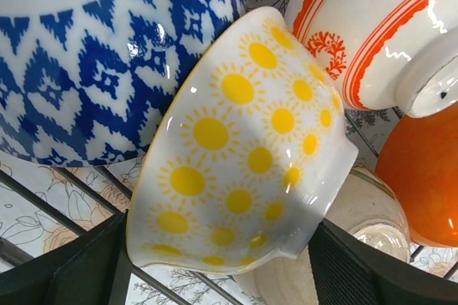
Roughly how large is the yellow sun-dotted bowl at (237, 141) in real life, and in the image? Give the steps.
Real span ≈ 8.9 cm
Edges: (190, 269), (306, 50)
Apparent span = √((306 − 190)² + (269 − 50)²) = 248 px
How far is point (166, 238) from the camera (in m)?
0.120
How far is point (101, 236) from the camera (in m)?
0.112
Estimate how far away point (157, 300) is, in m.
0.262
